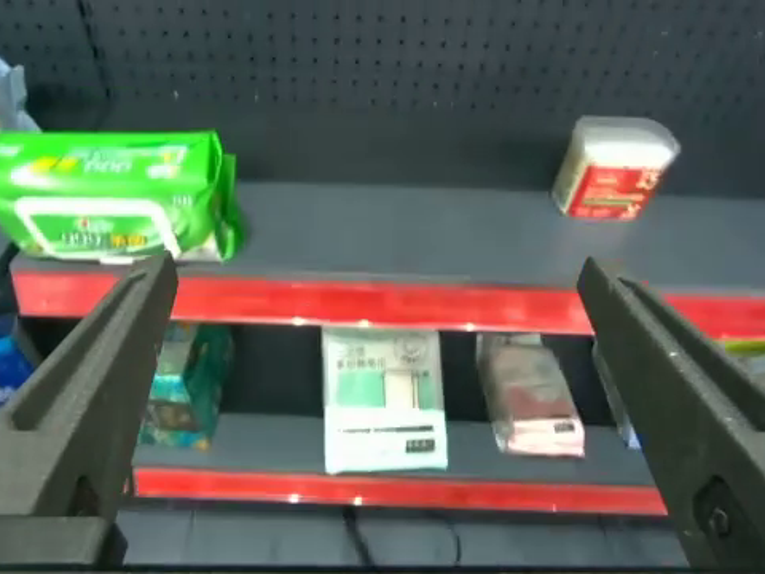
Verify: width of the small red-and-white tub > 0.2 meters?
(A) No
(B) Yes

A

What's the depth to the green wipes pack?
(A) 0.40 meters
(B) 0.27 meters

A

